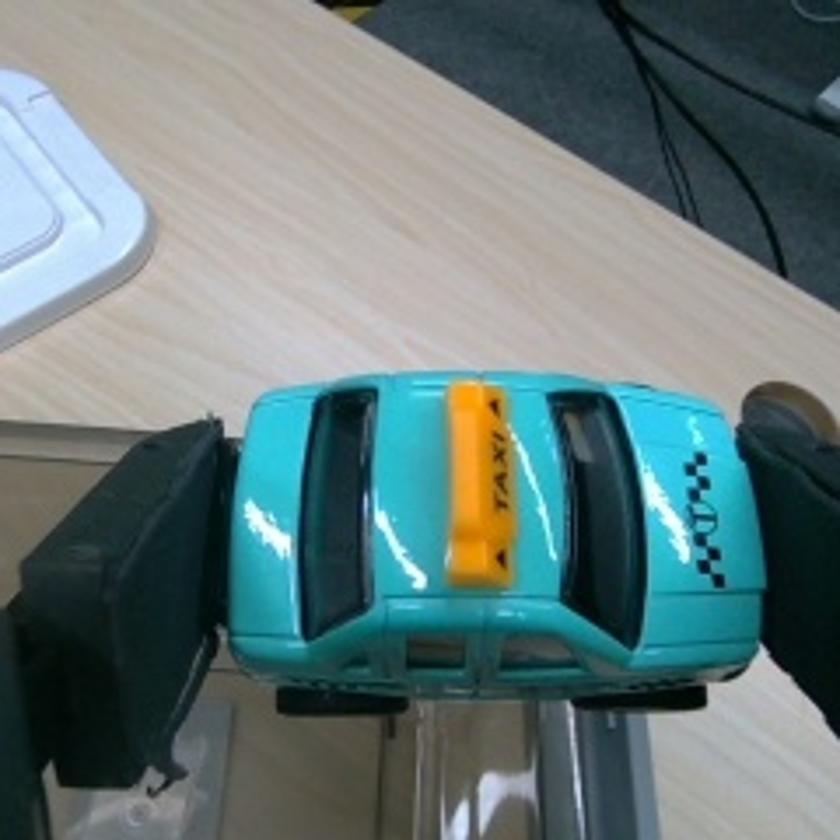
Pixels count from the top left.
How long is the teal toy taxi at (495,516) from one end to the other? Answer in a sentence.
Lengthwise, the teal toy taxi at (495,516) comes in at around 2.3 inches.
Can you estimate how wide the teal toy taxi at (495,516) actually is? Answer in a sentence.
A gripper closing on the teal toy taxi at (495,516) needs an opening of about 1.4 inches.
